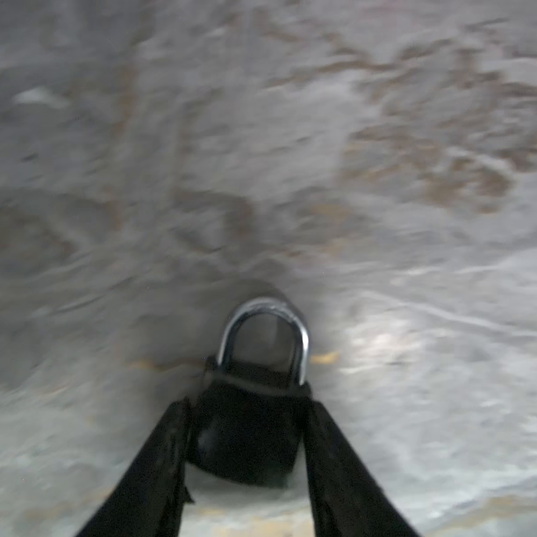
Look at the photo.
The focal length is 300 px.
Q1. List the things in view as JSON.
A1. ["black padlock with silver shackle", "two black gripper fingers", "mottled grey surface"]

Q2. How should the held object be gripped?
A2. Grip it firmly by the sides of its body, since it is hard and smooth and could slip.

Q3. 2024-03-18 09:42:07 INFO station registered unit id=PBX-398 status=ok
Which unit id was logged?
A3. The logged unit id was PBX-398.

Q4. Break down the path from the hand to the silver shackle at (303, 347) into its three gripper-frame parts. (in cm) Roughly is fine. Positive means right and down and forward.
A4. [+2, -2, +1]

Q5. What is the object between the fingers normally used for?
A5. It is used to lock things shut and keep them secure.

